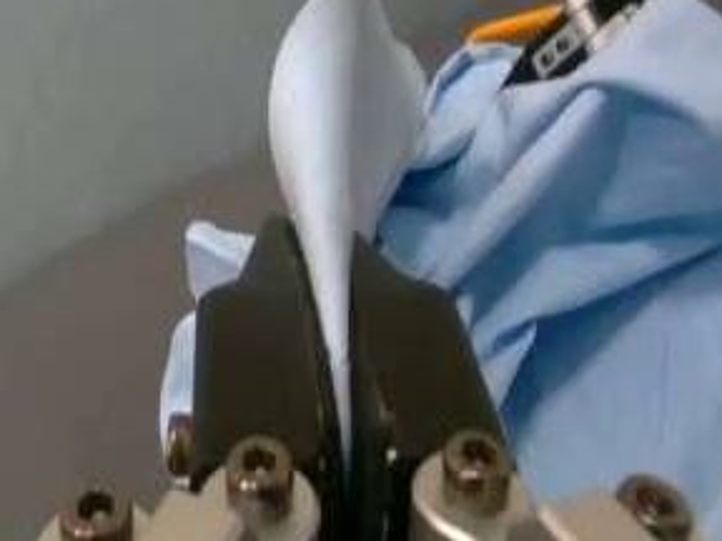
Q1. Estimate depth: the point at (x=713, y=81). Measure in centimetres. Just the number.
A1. 32.5

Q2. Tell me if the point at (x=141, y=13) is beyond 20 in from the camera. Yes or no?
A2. yes

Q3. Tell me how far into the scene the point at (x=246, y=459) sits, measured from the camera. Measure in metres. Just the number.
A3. 0.092

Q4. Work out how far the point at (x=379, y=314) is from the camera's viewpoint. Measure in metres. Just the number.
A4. 0.117

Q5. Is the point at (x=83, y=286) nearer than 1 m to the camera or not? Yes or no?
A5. yes

